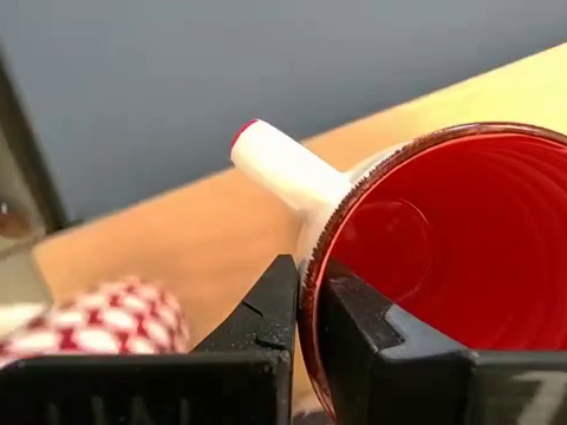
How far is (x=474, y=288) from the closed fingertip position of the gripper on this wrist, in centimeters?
7.1

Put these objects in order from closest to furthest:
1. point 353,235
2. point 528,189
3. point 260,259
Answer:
point 528,189 → point 353,235 → point 260,259

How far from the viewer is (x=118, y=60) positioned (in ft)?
0.759

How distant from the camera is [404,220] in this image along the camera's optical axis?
158 mm

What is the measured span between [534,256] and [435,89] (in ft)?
0.448

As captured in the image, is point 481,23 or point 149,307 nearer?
point 149,307

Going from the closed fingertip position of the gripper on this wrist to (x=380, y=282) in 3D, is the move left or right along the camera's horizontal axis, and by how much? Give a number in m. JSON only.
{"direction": "right", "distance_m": 0.031}

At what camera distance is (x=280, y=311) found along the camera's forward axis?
7.3cm

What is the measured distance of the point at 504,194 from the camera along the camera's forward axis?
0.127 meters

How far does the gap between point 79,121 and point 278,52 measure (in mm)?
131

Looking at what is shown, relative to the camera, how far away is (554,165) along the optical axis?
0.343ft

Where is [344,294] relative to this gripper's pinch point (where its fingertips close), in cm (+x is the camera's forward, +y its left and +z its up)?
(-3.0, -0.4, 0.2)

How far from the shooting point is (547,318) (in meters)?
0.123

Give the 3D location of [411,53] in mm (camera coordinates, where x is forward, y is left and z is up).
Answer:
(228, -76, 94)

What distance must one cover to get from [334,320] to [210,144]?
0.184 meters

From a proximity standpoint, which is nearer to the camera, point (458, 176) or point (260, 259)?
point (458, 176)

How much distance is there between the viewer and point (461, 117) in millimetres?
192

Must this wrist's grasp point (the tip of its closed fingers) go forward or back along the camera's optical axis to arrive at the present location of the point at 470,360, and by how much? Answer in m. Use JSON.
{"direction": "back", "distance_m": 0.074}

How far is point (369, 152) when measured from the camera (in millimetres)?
197

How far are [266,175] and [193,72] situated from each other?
137 mm

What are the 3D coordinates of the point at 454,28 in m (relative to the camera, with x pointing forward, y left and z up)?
(0.225, -0.099, 0.107)

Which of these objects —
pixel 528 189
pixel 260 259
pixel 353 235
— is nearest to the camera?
pixel 528 189

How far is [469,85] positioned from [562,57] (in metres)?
0.046

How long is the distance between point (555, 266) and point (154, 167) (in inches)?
8.40

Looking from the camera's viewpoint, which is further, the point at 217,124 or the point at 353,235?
the point at 217,124

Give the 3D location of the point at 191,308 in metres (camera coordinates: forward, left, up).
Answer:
(0.210, 0.050, -0.053)

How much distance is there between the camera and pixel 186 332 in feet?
0.655
